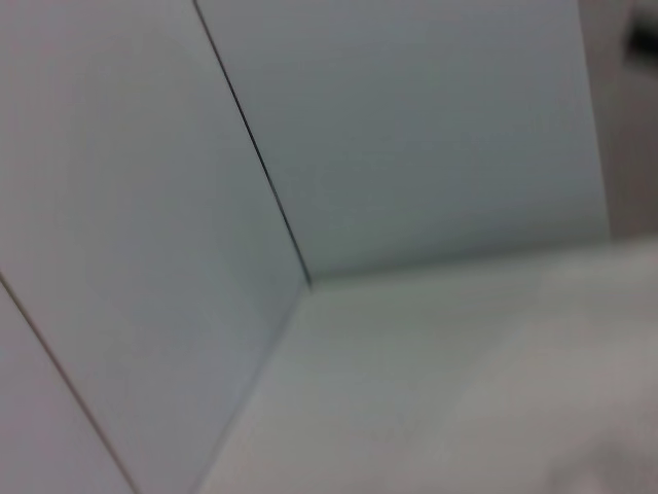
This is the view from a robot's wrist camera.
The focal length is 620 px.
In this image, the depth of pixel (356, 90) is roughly 29 in.
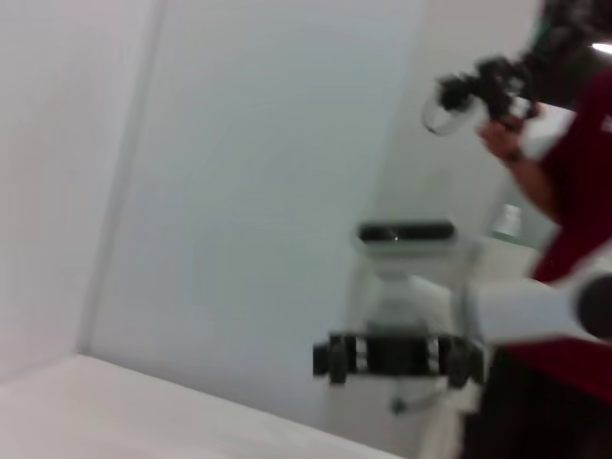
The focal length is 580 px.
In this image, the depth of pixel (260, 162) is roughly 37 in.
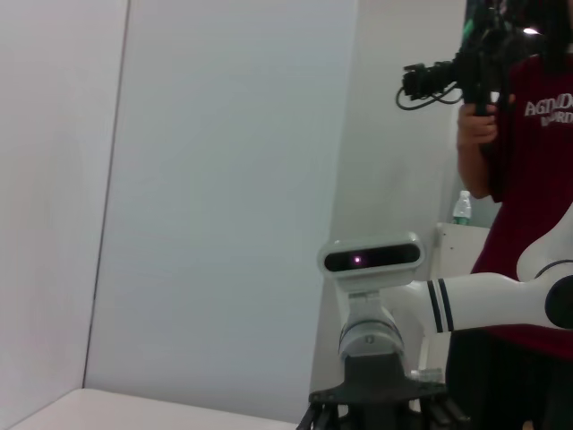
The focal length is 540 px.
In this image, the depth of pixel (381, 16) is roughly 76 in.
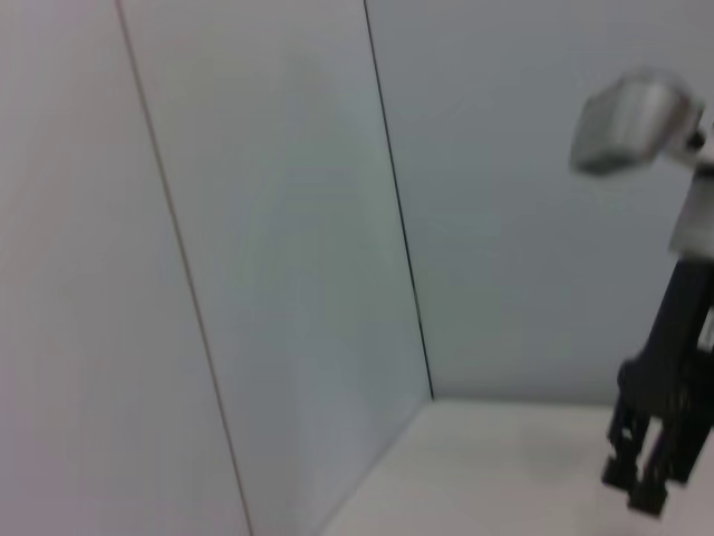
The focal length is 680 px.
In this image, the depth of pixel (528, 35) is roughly 30 in.
